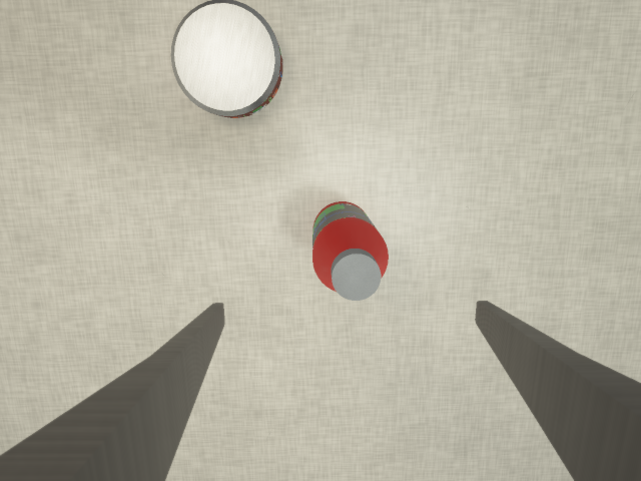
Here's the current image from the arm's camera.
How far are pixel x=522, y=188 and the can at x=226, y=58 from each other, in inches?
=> About 11.0 inches.
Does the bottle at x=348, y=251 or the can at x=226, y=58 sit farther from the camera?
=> The can.
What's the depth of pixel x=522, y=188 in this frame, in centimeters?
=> About 37.9 centimeters.
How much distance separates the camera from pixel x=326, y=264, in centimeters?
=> About 27.4 centimeters.
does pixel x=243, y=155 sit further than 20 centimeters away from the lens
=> Yes.
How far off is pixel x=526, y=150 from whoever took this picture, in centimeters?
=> About 37.2 centimeters.
